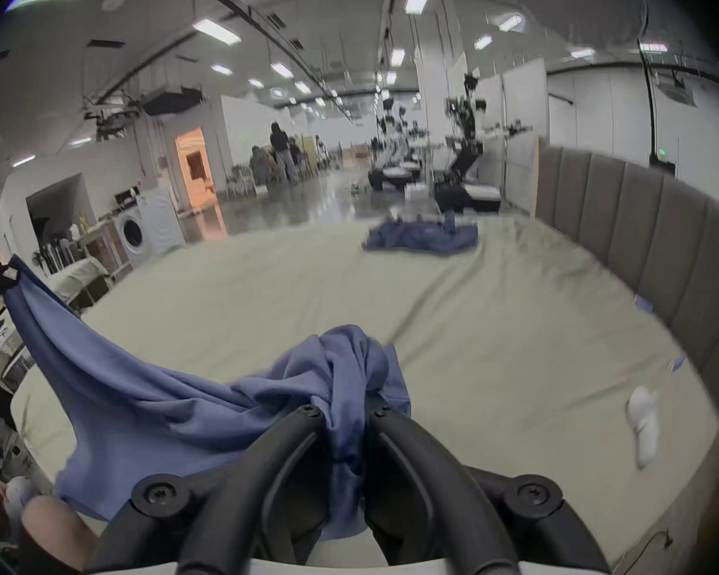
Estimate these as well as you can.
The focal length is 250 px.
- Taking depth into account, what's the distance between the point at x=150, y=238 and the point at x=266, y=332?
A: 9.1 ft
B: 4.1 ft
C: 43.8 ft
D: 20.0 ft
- A
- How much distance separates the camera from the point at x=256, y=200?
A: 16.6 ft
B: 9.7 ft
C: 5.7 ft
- A
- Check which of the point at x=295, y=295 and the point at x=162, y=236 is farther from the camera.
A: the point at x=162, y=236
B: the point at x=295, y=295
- A
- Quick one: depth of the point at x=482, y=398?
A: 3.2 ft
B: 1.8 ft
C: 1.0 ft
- C
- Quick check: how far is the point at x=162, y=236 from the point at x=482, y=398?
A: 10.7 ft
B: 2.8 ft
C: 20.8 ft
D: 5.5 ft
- A
